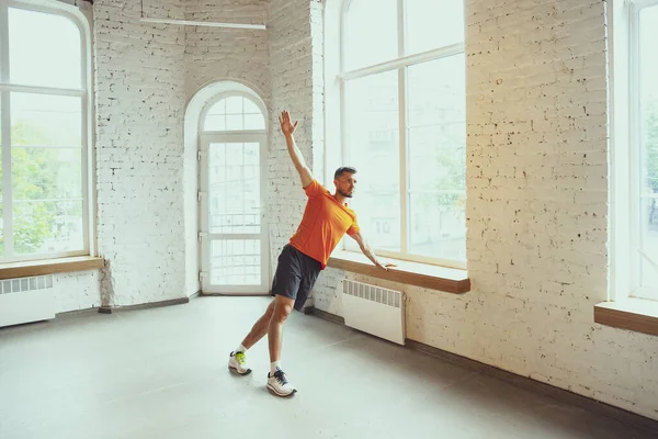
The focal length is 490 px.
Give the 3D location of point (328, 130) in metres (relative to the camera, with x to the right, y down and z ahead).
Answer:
(-0.01, -0.97, 5.38)

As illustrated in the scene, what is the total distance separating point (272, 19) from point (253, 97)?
95cm

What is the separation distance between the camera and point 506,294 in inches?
140

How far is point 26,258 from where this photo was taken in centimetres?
538

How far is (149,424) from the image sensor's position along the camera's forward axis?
300 centimetres

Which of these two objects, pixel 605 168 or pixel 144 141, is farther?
pixel 144 141

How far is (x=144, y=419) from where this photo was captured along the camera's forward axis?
10.0ft

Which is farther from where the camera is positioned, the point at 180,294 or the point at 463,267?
the point at 180,294

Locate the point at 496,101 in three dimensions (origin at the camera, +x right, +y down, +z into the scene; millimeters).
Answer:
(1202, -847, 3555)

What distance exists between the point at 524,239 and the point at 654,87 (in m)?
1.21

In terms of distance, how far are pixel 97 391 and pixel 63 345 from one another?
132 cm

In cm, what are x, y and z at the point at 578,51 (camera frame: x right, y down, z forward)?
(155, -104, 306)

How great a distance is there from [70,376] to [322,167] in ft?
10.1

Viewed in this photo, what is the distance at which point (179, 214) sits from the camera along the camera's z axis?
5961 mm

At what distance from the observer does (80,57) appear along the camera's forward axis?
5676 millimetres

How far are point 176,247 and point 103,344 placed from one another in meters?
1.64

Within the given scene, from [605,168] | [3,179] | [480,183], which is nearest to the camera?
[605,168]

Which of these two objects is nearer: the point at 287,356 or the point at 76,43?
the point at 287,356

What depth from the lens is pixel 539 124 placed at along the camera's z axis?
10.8ft

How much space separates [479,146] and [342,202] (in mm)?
1108

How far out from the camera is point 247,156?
6.27 metres

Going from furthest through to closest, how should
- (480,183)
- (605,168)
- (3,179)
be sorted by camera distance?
(3,179) > (480,183) > (605,168)

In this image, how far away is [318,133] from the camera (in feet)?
17.6
